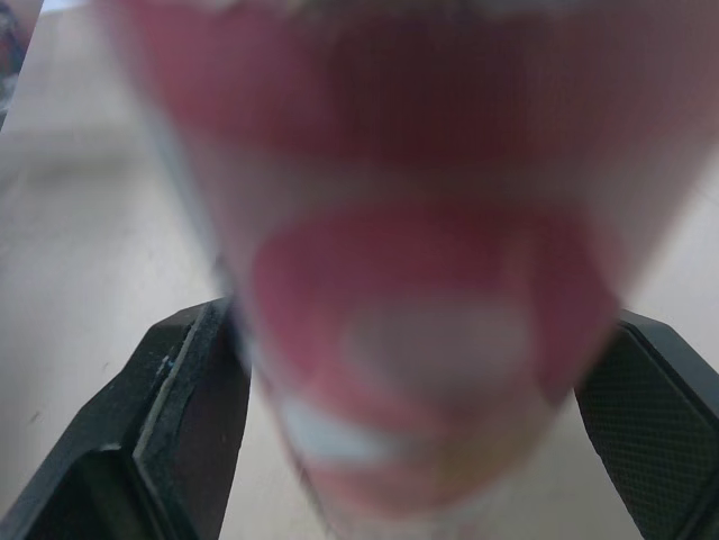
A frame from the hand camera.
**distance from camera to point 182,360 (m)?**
0.065m

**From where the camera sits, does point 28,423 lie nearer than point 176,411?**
no

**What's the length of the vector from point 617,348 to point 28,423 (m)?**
0.182m

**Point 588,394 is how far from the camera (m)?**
0.083m

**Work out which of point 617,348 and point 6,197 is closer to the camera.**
point 617,348

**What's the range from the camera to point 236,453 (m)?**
0.075m

